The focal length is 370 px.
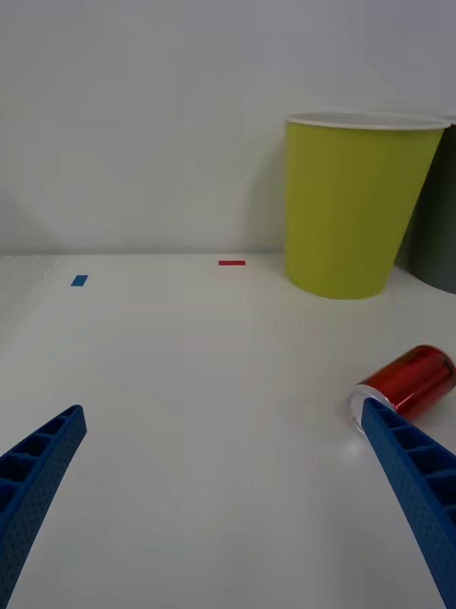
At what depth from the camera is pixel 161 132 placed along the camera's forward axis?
22.44 inches

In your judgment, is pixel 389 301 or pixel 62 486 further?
pixel 389 301

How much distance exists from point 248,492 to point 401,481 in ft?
0.631

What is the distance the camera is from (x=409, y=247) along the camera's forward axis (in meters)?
0.631

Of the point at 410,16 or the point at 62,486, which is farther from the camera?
the point at 410,16

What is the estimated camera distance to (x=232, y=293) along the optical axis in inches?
21.71

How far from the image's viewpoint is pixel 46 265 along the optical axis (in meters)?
0.627

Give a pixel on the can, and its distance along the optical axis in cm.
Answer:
(406, 382), 32.5 cm

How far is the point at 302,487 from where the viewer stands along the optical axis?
28.6 centimetres

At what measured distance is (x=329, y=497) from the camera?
27.9 cm

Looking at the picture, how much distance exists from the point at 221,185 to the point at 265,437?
0.427 meters

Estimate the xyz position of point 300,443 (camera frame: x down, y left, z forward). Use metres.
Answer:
(0.118, -0.064, 0.321)

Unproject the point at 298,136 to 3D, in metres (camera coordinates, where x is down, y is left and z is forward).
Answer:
(-0.208, -0.088, 0.455)

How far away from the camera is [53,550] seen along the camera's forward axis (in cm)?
24.6

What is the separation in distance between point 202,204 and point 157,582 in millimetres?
528

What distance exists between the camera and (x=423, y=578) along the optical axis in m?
0.234

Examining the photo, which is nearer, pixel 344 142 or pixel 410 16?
pixel 344 142

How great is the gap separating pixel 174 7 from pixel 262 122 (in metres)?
0.186
